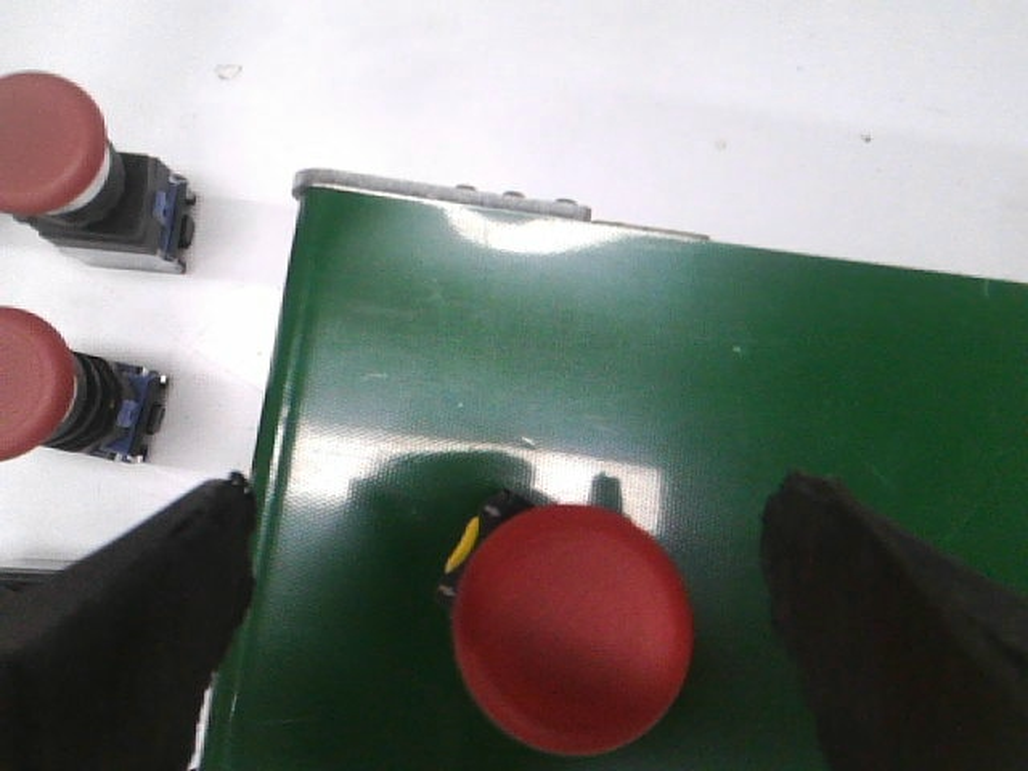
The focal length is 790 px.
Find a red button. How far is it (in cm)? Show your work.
Position in the image: (571, 628)
Opposite edges: (449, 614), (693, 640)
Apparent size = sqrt((693 - 449)^2 + (640 - 614)^2) = 245 px
True size: about 4.1 cm
Distance from the camera = focal length * true size / apparent size = 790 * 4.1 / 245 = 13.2 cm
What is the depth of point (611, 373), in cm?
20.5
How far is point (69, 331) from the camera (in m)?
0.269
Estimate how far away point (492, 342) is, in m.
0.205
